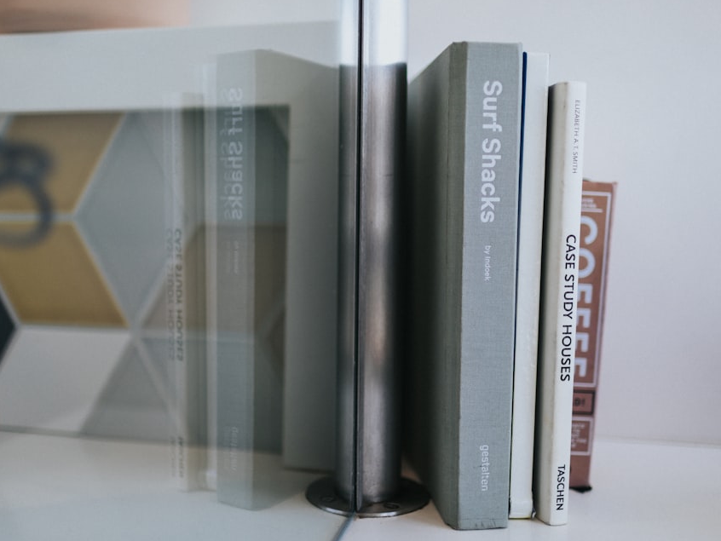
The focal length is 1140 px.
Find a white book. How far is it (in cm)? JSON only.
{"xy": [528, 277], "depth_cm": 71.0}
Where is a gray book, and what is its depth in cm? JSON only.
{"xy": [465, 278], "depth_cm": 69.9}
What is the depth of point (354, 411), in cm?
74.3
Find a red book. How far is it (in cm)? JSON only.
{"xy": [589, 321], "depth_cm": 77.8}
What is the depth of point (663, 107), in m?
0.891
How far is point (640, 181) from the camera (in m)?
0.899
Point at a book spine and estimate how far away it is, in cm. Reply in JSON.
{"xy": [487, 279], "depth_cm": 70.0}
